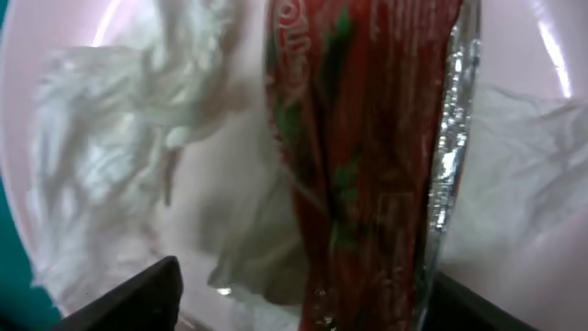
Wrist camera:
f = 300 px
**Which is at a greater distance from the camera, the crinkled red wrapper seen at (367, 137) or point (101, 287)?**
It's point (101, 287).

